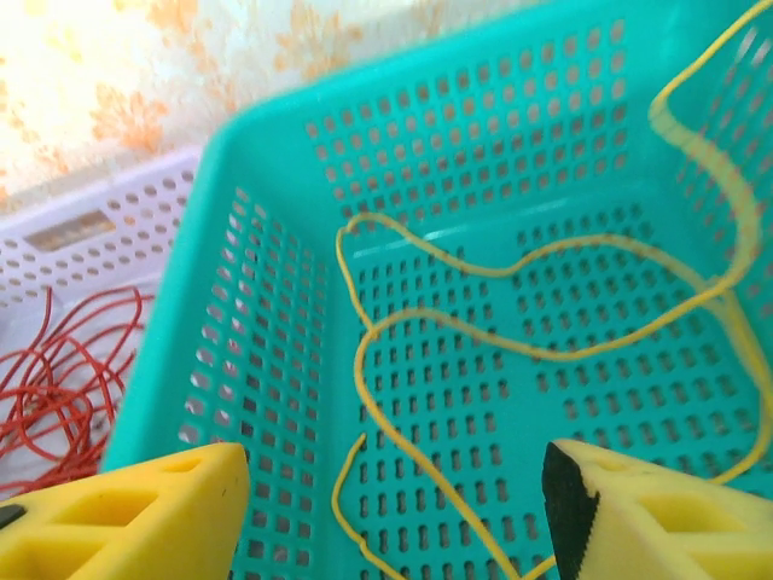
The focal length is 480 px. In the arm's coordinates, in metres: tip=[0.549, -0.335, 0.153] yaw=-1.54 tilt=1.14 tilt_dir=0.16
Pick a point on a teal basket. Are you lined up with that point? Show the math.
Teal basket: pixel (267, 303)
Spot straight below the gripper: (474, 567)
Gap right in the picture ≈ -0.082 m
Gap up in the picture ≈ 0.110 m
Picture right, in the arm's axes = (cos(yaw), sin(yaw)) = (cos(-1.54), sin(-1.54)) = (0.031, -1.000)
Picture up, in the arm's axes = (-sin(yaw), cos(yaw)) = (1.000, 0.031)
Move = gap right · picture right + gap up · picture up = -0.082 · (0.031, -1.000) + 0.110 · (1.000, 0.031) = (0.107, 0.085) m
New position = tip + move = (0.549, -0.335) + (0.107, 0.085) = (0.656, -0.250) m
Distance to move = √(0.107² + 0.085²) = 0.137 m
Lined up (within 0.02 m)? 0.137 ≥ 0.02, so no
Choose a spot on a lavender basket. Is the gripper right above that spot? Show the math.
Lavender basket: pixel (122, 206)
Spot straight below the gripper: (474, 567)
Gap right in the picture ≈ -0.208 m
Gap up in the picture ≈ 0.217 m
Picture right, in the arm's axes = (cos(yaw), sin(yaw)) = (cos(-1.54), sin(-1.54)) = (0.031, -1.000)
Picture up, in the arm's axes = (-sin(yaw), cos(yaw)) = (1.000, 0.031)
Move = gap right · picture right + gap up · picture up = -0.208 · (0.031, -1.000) + 0.217 · (1.000, 0.031) = (0.211, 0.215) m
New position = tip + move = (0.549, -0.335) + (0.211, 0.215) = (0.760, -0.120) m
Distance to move = √(0.211² + 0.215²) = 0.301 m
Lined up (within 0.02 m)? 0.301 ≥ 0.02, so no
